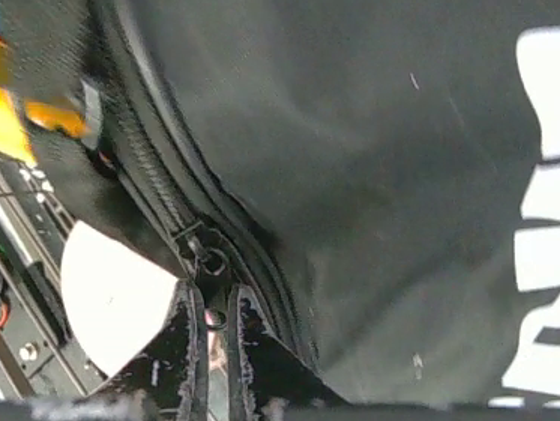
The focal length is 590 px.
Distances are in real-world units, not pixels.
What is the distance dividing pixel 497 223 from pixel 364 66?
0.226ft

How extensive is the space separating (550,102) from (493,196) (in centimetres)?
3.1

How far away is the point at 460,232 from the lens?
0.189 meters

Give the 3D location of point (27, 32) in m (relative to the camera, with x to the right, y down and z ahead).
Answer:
(-0.048, -0.034, 0.109)

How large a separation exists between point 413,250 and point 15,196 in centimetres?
39.4

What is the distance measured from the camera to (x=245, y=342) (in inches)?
4.02

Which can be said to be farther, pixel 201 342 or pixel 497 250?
pixel 497 250

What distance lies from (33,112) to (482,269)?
0.143m

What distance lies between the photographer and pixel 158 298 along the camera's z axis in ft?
0.771

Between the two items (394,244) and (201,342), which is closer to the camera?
(201,342)

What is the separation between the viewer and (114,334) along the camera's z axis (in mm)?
250

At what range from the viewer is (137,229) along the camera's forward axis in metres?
0.131

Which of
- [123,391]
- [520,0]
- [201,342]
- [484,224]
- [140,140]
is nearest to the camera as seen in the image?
[123,391]

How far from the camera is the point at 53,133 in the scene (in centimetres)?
11.8

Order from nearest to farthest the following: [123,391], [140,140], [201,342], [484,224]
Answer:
1. [123,391]
2. [201,342]
3. [140,140]
4. [484,224]

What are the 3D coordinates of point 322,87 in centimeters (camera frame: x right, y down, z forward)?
(1.1, -3.2, 15.9)

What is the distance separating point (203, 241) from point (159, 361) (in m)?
0.046

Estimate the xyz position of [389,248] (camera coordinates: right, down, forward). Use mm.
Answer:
(33, 12, 183)

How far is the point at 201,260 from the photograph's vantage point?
0.443ft

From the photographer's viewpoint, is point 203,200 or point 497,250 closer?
point 203,200

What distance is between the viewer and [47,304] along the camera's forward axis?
47.2 cm

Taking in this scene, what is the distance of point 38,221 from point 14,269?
4.7 cm

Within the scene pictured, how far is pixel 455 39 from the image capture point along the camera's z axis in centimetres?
16.5
